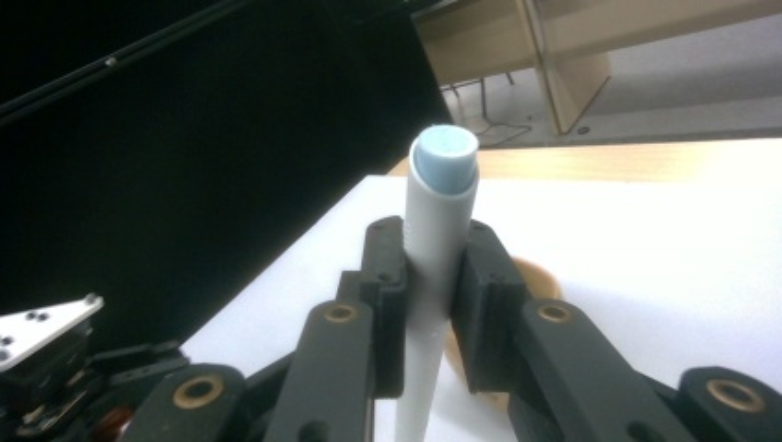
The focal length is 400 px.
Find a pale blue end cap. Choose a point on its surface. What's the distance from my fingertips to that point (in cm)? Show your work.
Where the fingertips would meet: at (422, 244), depth ≈ 11.2 cm
Pale blue end cap: at (447, 144), depth ≈ 7.1 cm
Forward = object depth - fingertip depth = 7.1 - 11.2 = -4.1 cm
Right of the fingertips ≈ 0.1 cm
Down from the fingertips ≈ -2.0 cm
Distance = sqrt(forward^2 + right^2 + down^2) = sqrt((-4.1)^2 + 0.1^2 + (-2.0)^2) = 4.6 cm
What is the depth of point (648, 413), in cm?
4.8
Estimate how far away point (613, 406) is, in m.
0.05
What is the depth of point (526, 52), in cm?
165.9
